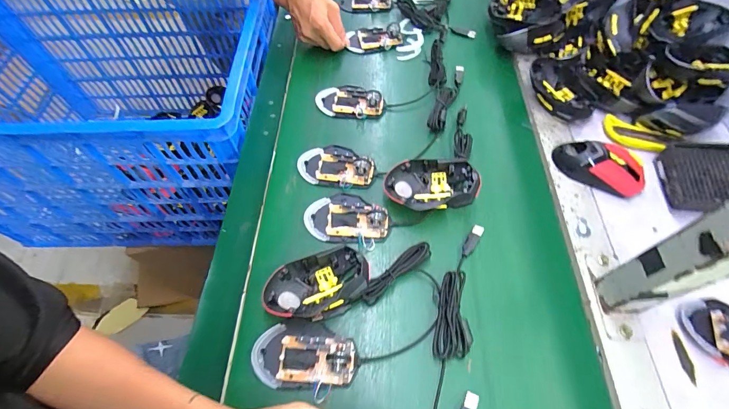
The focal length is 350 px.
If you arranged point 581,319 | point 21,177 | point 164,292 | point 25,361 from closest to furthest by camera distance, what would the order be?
1. point 25,361
2. point 581,319
3. point 21,177
4. point 164,292

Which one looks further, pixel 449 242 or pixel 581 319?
pixel 581 319

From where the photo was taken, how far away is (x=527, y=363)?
51.9cm

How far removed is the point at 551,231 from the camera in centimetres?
59.7

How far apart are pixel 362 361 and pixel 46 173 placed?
1.990 ft

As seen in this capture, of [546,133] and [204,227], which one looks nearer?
[546,133]

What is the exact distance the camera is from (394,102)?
579 millimetres

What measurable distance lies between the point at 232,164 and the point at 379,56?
0.33 meters

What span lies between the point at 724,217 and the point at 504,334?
1.202ft

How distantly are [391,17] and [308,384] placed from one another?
0.68 meters

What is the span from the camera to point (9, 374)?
0.983ft

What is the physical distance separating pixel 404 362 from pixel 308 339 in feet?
0.35

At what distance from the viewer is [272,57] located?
661mm

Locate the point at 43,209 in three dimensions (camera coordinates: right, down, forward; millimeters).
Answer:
(-623, 11, 672)

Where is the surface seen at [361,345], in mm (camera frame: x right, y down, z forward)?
(-3, 159, 388)

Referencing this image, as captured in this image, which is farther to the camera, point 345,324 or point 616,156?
point 616,156

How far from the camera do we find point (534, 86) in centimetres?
55.7

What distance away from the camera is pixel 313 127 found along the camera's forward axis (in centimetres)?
55.7

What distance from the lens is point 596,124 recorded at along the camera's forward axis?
0.56 meters

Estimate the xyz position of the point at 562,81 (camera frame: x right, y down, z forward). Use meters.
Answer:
(0.319, -0.197, 0.564)

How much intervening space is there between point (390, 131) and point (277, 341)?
0.35 m

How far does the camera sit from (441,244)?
447 millimetres

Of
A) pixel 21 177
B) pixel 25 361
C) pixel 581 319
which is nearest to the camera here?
pixel 25 361
